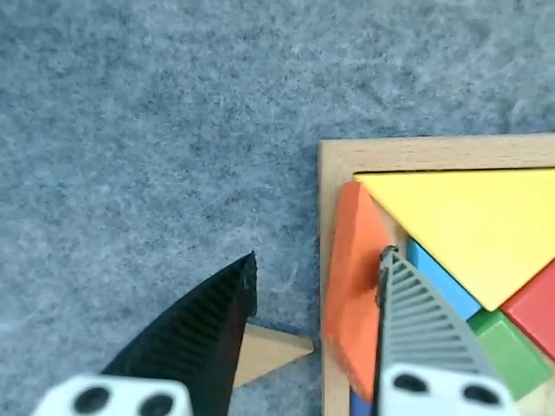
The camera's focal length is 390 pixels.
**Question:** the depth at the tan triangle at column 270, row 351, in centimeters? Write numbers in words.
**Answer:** Fourteen centimetres.

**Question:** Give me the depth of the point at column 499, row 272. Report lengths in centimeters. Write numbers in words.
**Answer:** Thirteen centimetres.

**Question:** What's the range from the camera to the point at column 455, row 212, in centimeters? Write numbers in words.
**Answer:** Thirteen centimetres.

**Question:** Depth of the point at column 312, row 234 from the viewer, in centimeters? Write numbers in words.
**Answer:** Fourteen centimetres.

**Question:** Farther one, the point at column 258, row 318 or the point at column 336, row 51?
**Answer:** The point at column 258, row 318.

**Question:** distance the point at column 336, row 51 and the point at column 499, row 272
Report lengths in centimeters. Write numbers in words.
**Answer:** Nine centimetres.

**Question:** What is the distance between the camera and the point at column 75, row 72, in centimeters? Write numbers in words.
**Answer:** Twelve centimetres.

